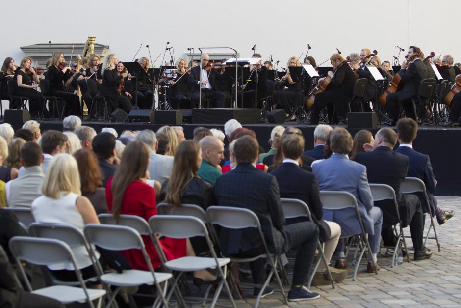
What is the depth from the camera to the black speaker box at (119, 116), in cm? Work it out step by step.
Opposite edges: (109, 115), (127, 115)
Real size across the line of sight ≈ 34.4 cm
Apparent size = 127 - 109 = 18 px
Focal length ≈ 1320 px
Depth = focal length · real size / apparent size = 1320 · 34.4 / 18 = 2522.7 cm
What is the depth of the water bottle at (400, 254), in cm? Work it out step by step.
Opposite edges: (400, 243), (399, 264)
Real size across the line of sight ≈ 19.8 cm
Apparent size = √((400 - 399)² + (264 - 243)²) = 21 px
Depth = focal length · real size / apparent size = 1320 · 19.8 / 21 = 1244.6 cm
